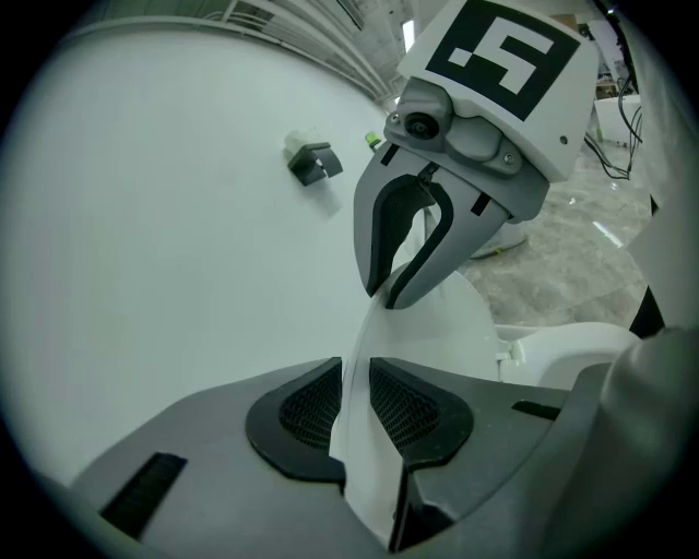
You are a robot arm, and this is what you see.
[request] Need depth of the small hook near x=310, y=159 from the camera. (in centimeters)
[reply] Approximately 47.4 cm.
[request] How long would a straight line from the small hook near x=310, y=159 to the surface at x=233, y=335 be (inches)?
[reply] Roughly 21.7 in.
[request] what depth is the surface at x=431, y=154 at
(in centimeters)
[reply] It's roughly 8.6 cm from the lens.
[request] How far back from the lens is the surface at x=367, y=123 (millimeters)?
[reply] It's 1503 mm away.
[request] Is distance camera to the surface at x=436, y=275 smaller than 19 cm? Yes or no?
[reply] Yes
